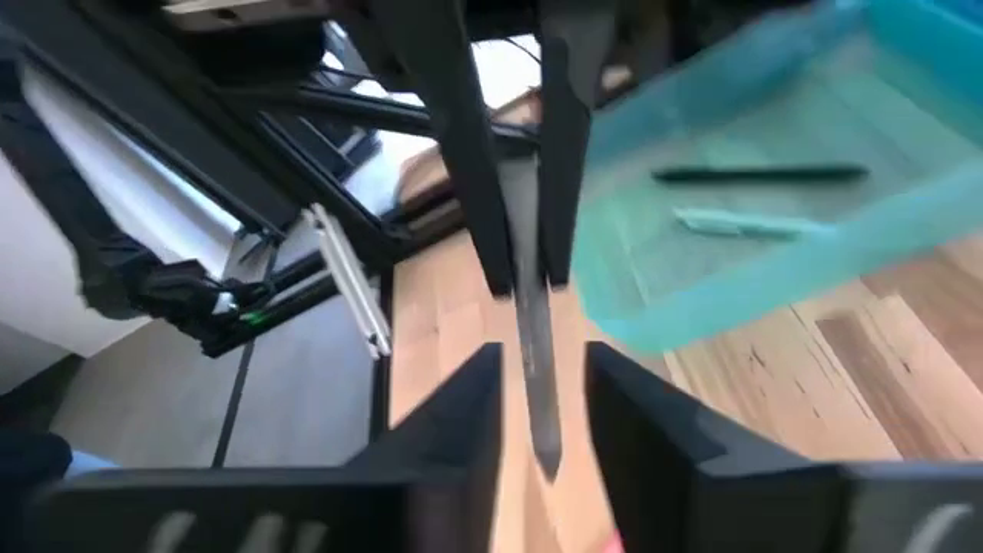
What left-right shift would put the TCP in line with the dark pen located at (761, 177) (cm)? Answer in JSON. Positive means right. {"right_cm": 17.7}
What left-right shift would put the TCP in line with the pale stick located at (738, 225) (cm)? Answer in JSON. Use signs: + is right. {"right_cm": 15.5}
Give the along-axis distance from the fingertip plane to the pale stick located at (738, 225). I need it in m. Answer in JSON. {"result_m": 0.245}
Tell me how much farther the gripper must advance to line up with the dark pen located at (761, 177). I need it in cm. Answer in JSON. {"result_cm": 26.6}
